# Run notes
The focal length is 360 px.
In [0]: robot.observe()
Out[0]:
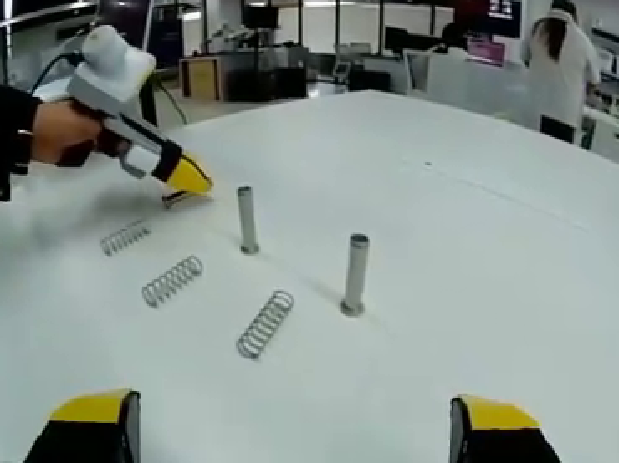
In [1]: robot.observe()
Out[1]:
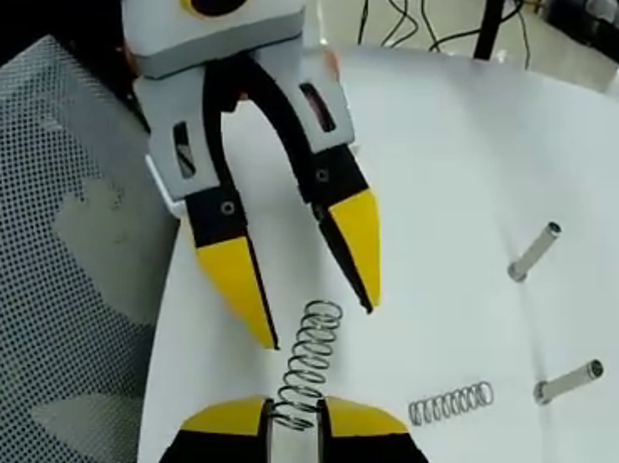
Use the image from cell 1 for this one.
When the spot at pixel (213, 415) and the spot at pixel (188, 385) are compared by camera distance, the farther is the spot at pixel (188, 385).
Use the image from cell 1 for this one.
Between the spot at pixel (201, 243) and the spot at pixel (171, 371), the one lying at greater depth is the spot at pixel (171, 371).
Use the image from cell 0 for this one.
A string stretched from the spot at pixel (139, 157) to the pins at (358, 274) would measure 9.0 inches.
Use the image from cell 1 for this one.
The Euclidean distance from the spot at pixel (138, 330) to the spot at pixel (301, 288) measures 4.8 inches.
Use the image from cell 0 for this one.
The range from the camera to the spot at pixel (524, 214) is 15.1 inches.
